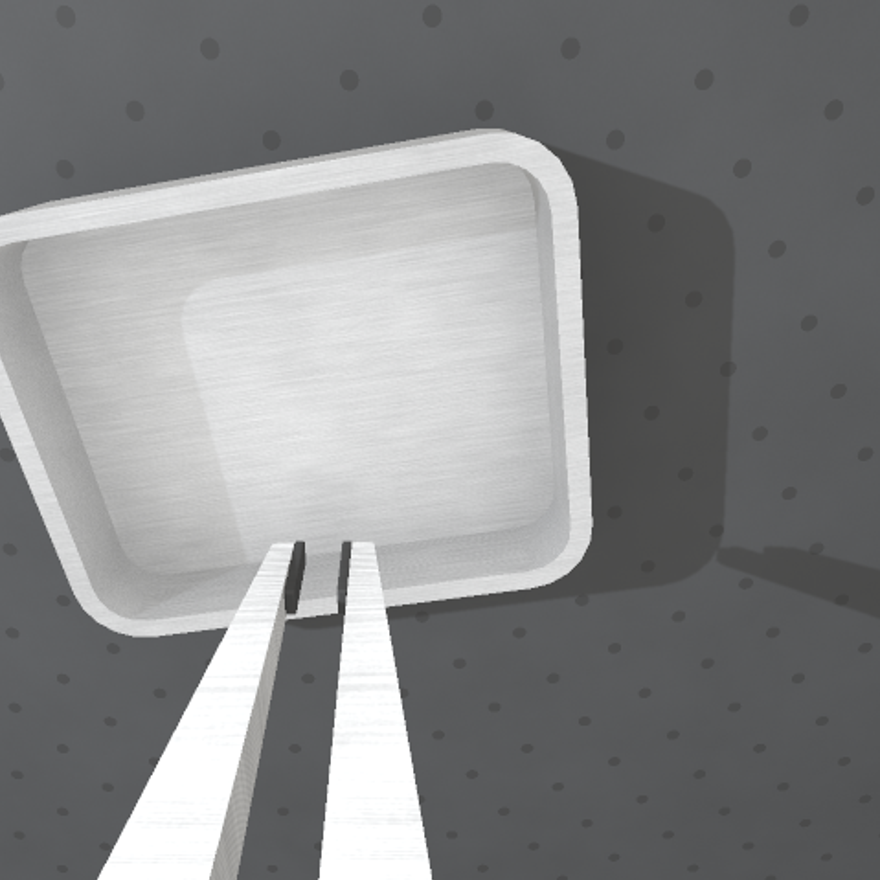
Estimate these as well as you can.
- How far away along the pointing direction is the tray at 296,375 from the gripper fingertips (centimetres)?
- around 7.1cm
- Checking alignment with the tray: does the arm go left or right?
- left
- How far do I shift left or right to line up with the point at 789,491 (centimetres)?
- 14.3cm right
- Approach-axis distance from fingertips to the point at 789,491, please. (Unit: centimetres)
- around 7.4cm
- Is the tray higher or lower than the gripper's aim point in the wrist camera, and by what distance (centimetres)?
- 1.9cm up
